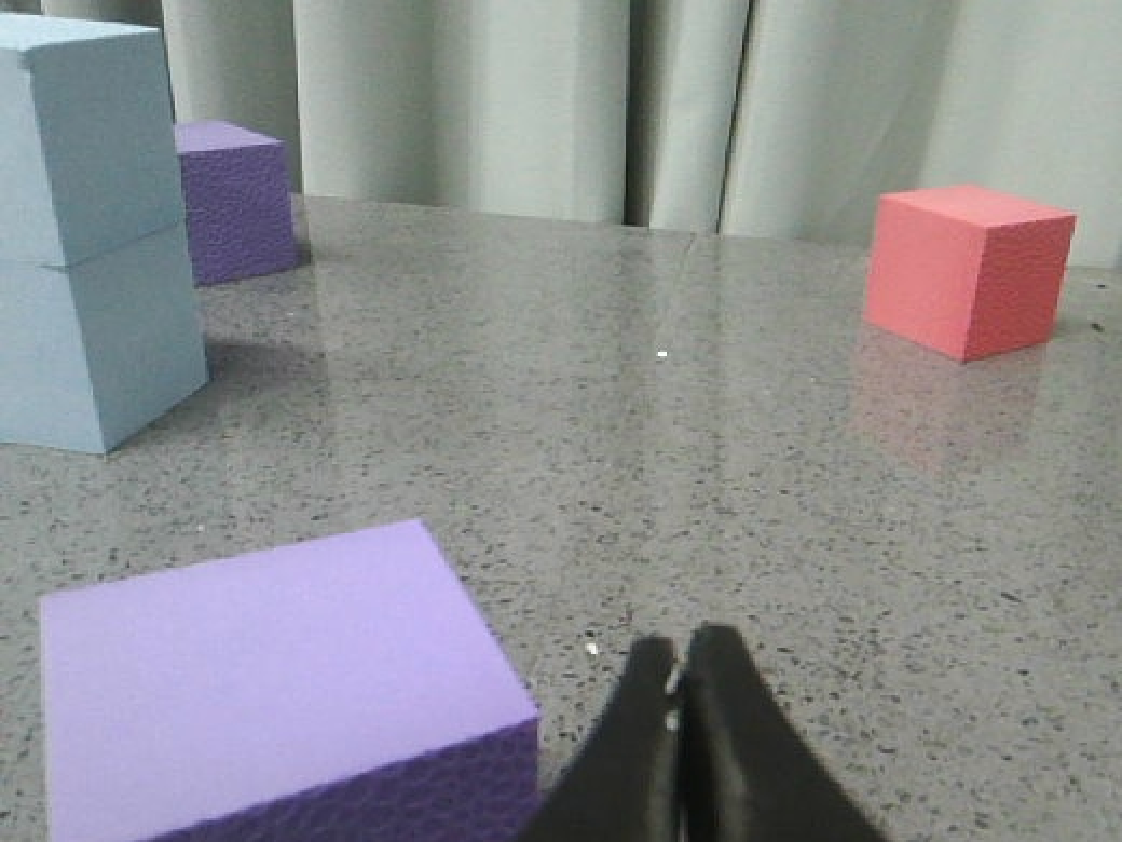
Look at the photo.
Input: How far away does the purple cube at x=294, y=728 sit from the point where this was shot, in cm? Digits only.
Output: 14.6
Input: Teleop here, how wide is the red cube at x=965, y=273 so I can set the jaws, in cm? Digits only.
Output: 8.4
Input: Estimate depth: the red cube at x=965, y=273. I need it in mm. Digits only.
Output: 447
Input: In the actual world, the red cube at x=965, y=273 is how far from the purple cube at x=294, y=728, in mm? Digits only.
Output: 361
